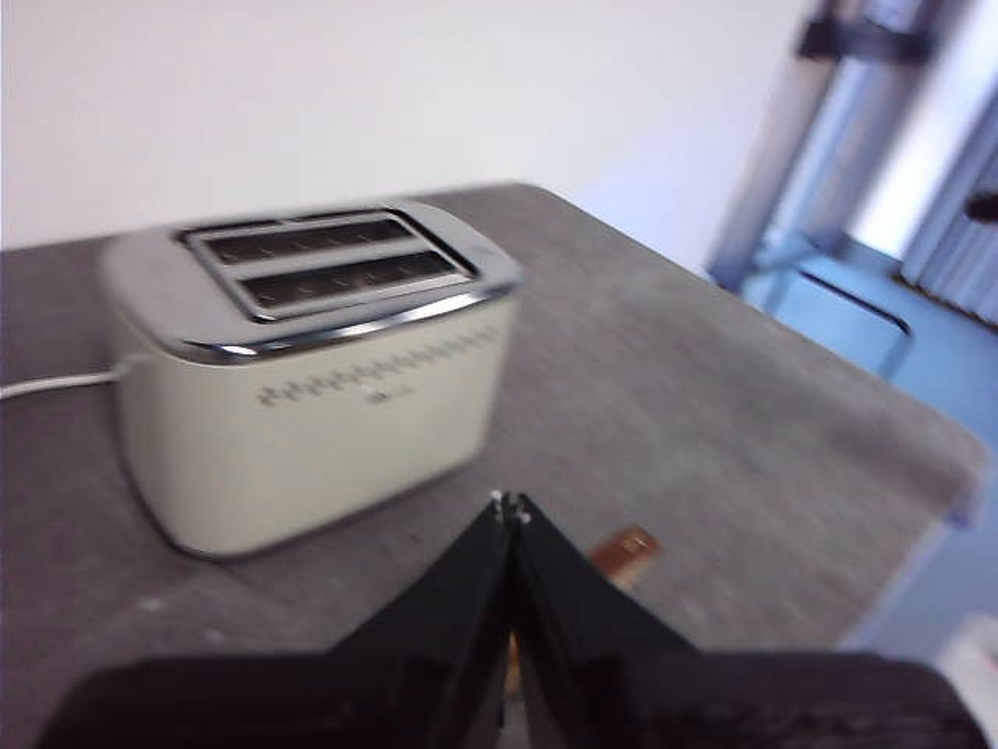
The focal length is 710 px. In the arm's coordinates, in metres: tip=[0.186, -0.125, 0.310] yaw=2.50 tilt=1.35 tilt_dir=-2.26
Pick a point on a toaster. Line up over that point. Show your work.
Toaster: pixel (309, 359)
Spot straight below the gripper: below the image
Offset right in the image ≈ -0.089 m
Offset up in the image ≈ 0.234 m
Image right, in the arm's axes = (cos(yaw), sin(yaw)) = (cos(2.50), sin(2.50)) = (-0.801, 0.598)
Image up, in the arm's axes = (-sin(yaw), cos(yaw)) = (-0.598, -0.801)
Move = offset right × image right + offset up × image up = -0.089 × (-0.801, 0.598) + 0.234 × (-0.598, -0.801) = (-0.069, -0.241) m
Goal = tip + move = (0.186, -0.125) + (-0.069, -0.241) = (0.117, -0.366) m
Length of the move = √((-0.069)² + (-0.241)²) = 0.251 m
Lined up before moving (within 0.02 m)? 0.251 ≥ 0.02, so no
